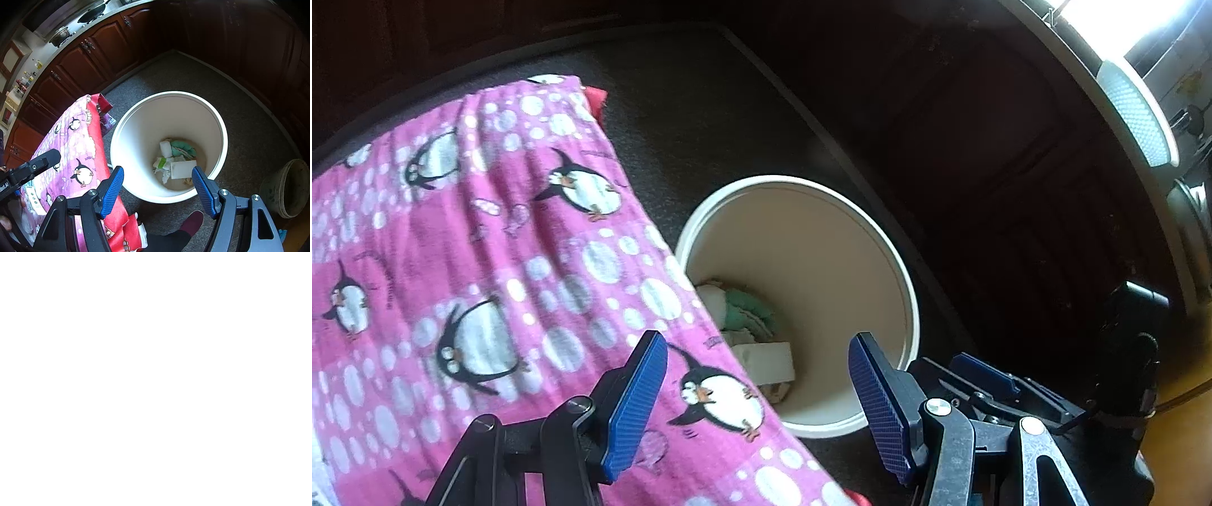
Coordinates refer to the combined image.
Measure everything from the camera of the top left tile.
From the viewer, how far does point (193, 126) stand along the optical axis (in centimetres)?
37.1

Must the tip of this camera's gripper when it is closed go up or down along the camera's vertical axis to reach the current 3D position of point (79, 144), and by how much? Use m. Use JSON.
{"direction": "up", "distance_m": 0.022}

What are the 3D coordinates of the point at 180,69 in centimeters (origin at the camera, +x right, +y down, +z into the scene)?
(23.8, -66.1, 100.8)

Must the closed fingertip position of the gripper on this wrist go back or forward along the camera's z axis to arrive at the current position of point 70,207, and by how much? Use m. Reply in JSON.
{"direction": "back", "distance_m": 0.073}

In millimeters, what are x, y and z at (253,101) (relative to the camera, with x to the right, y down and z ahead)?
(711, -265, 639)

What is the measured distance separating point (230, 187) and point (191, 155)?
333 millimetres

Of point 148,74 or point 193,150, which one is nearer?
point 193,150

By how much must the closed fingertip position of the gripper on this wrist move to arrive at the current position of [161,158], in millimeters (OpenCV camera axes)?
(20, 43, 342)

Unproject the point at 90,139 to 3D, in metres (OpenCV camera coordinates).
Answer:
(-0.140, 0.003, 0.228)

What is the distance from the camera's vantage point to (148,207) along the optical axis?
609mm

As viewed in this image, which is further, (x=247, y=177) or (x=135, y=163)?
(x=247, y=177)

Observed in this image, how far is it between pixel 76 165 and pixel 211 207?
22.8 centimetres

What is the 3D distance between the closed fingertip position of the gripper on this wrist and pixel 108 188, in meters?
0.06

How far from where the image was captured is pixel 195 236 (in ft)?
1.53

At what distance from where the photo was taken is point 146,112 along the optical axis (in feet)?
1.13

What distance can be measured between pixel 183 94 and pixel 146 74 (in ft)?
3.42

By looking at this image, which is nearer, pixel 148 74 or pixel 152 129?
pixel 152 129

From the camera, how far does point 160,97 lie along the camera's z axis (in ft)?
1.02

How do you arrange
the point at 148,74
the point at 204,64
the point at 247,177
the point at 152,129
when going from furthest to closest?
the point at 148,74 > the point at 204,64 > the point at 247,177 > the point at 152,129

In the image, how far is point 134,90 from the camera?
108.7 cm

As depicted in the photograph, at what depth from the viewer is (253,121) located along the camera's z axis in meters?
0.59

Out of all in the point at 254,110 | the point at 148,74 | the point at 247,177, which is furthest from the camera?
the point at 148,74

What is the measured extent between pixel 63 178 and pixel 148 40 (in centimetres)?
133.1

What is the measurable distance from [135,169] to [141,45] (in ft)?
3.97

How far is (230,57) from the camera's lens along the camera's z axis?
0.58m

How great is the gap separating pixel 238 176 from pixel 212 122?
1.533 feet

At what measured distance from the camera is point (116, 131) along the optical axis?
0.991 feet
